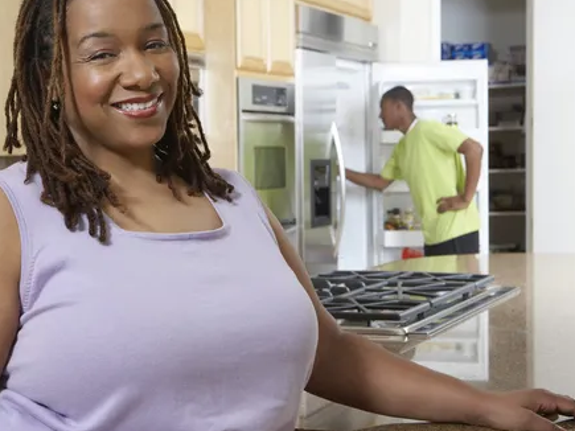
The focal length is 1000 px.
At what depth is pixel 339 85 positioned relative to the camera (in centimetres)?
484

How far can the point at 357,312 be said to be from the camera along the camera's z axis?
192cm

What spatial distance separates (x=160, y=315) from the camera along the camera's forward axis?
98 centimetres

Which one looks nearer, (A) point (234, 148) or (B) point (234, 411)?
(B) point (234, 411)

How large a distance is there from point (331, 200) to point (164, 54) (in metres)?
3.60

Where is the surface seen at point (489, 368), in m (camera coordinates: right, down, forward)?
(0.31, 0.24, 1.56)

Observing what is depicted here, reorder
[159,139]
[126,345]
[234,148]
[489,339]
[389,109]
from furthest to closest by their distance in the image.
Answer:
[389,109] > [234,148] > [489,339] > [159,139] > [126,345]

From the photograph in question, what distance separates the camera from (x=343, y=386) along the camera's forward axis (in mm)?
1288

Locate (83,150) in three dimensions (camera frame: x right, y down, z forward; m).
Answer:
(-0.23, -0.07, 1.11)

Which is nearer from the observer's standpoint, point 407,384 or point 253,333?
point 253,333

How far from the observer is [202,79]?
3985 millimetres

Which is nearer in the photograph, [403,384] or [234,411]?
[234,411]

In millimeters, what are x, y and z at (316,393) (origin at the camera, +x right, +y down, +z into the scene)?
(38, 232, 1309)

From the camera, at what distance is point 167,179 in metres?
1.18

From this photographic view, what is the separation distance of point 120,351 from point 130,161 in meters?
0.26

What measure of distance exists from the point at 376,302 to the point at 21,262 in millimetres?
1197

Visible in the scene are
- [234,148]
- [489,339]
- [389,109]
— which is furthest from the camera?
[389,109]

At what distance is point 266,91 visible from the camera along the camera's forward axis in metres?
4.12

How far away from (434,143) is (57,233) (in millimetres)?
3937

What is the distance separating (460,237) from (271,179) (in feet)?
3.57

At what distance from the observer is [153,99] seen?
43.0 inches

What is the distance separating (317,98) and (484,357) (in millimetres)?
3040

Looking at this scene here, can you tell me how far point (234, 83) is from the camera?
3.97 meters
